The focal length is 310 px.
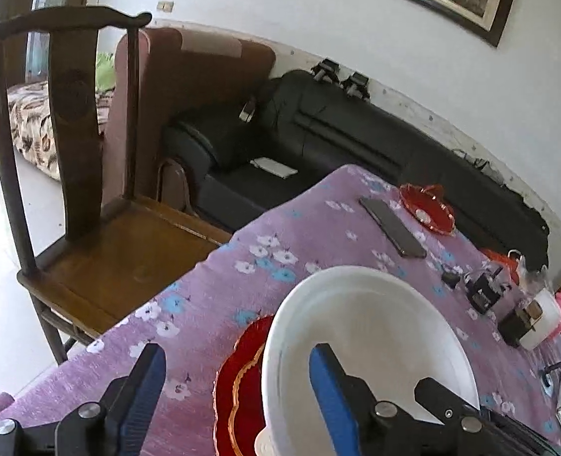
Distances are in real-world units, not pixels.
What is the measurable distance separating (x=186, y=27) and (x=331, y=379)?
243.7cm

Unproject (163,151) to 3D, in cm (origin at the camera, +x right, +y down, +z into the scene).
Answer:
(-52.3, -36.5, 130.3)

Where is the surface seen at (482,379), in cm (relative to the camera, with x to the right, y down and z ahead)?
(30.0, 19.9, 32.8)

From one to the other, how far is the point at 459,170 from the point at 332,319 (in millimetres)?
1568

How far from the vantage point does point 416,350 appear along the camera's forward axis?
18.8 cm

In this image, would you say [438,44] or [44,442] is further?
[438,44]

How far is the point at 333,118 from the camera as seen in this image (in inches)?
59.79

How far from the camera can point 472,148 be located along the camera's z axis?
147.3cm

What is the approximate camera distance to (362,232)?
0.486 metres

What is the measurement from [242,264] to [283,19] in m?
1.870

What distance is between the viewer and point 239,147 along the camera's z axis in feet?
4.410

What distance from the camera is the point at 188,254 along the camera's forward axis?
0.707 meters

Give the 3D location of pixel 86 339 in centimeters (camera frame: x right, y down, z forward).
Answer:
(-40.6, 22.7, 51.8)

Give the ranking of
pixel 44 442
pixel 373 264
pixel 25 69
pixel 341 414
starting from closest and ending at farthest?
pixel 44 442 → pixel 341 414 → pixel 373 264 → pixel 25 69

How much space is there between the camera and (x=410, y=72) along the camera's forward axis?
4.810ft

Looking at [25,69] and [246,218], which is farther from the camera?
[25,69]

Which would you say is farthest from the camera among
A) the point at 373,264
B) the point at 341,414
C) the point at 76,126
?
the point at 76,126

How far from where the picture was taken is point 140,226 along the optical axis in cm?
71.8

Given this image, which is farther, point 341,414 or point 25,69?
point 25,69

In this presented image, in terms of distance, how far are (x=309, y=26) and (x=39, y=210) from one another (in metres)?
1.857

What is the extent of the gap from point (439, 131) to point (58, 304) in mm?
1853

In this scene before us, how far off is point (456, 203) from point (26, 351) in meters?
1.993

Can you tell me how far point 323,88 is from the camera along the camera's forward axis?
5.043ft
